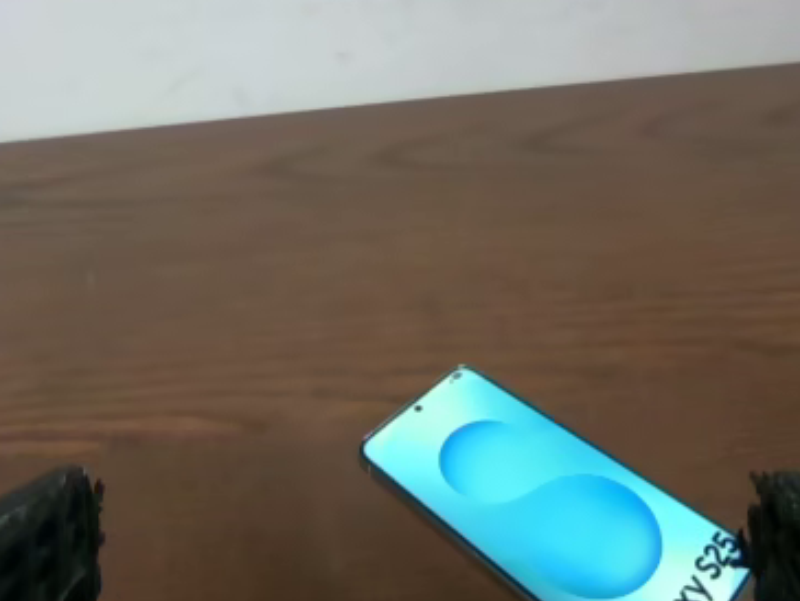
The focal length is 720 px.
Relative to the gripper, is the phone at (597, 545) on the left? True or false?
false
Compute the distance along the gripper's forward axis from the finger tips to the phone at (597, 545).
~4.5in
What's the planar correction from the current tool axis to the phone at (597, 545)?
right by 2.5in, then down by 5.3in
